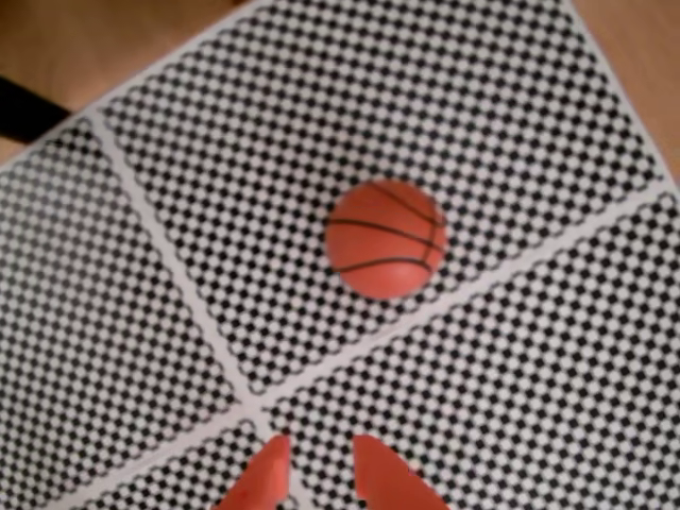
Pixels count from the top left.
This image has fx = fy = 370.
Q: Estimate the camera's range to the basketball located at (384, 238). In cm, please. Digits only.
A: 16.9
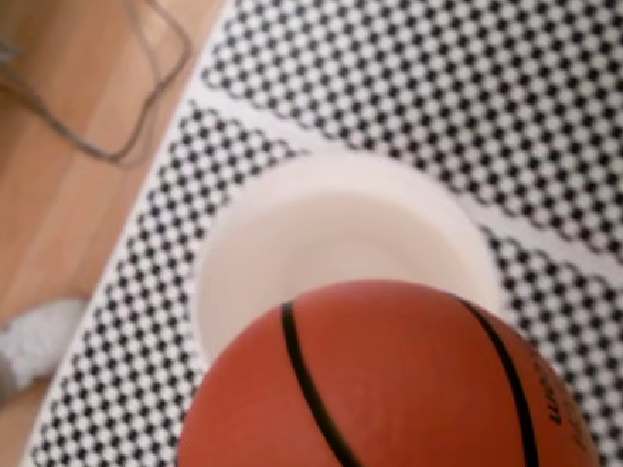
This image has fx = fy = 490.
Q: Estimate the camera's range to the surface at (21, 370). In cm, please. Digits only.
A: 85.7
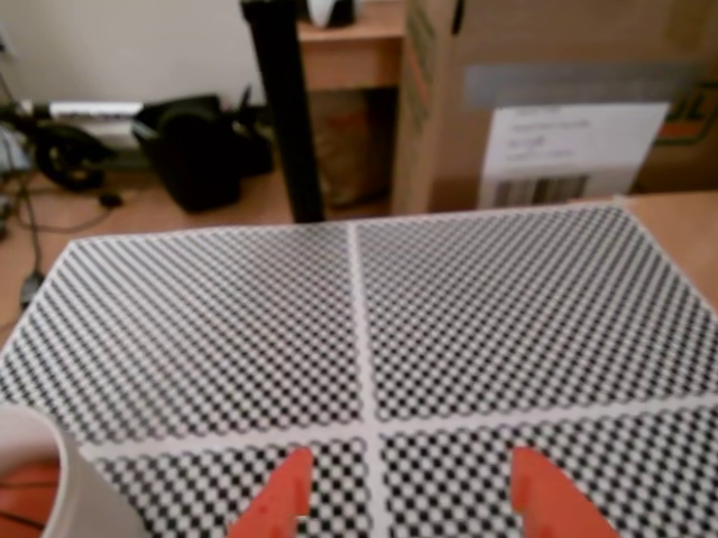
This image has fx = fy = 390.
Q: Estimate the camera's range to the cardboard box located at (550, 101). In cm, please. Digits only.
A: 40.4
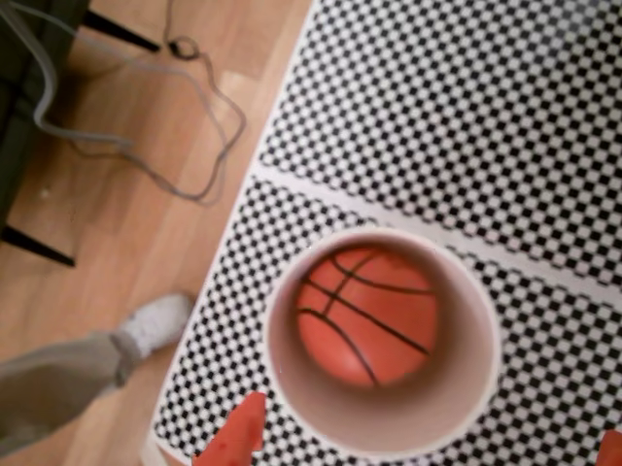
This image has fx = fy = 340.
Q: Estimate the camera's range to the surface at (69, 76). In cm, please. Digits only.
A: 109.2
